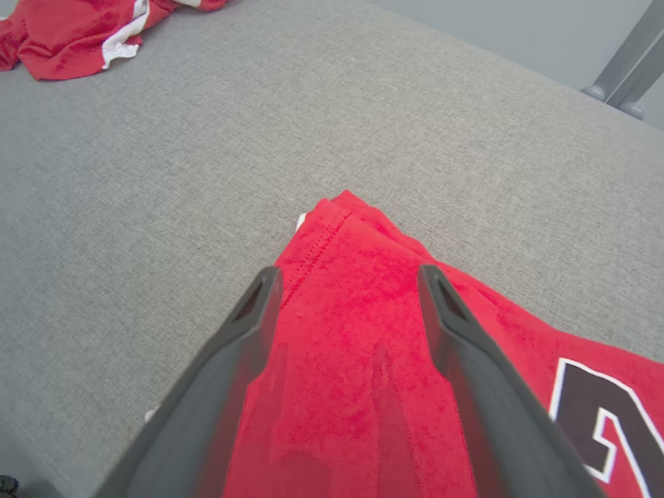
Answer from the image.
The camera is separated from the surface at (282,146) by 25.0 cm.
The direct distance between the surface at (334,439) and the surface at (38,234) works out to 22.9 cm.
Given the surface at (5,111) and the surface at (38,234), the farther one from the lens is the surface at (5,111).
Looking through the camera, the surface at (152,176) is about 23.8 cm away.
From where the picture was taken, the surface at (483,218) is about 22.6 cm away.
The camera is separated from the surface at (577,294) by 20.2 cm.
